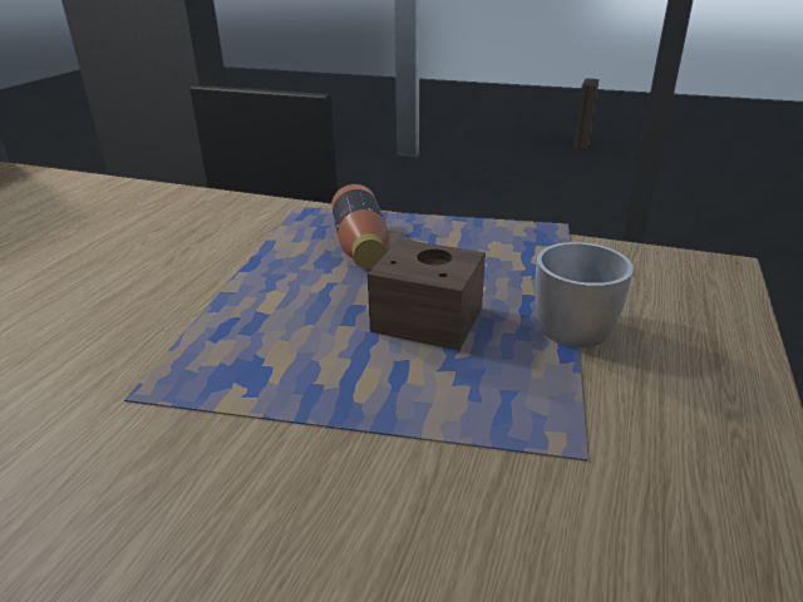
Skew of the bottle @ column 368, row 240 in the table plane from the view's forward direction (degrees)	10°
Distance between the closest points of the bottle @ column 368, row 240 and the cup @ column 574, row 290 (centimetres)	15 centimetres
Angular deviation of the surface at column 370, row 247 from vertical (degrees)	1°
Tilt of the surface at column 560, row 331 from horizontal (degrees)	76°
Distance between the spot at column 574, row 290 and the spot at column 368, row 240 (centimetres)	20 centimetres
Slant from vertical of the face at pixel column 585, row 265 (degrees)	3°
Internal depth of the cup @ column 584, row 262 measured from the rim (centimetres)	6 centimetres
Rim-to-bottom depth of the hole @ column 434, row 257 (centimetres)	1 centimetre
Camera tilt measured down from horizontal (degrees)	31°
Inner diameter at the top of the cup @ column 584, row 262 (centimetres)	6 centimetres
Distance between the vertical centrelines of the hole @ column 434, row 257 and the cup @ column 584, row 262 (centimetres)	12 centimetres
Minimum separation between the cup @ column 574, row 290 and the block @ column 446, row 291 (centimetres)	4 centimetres
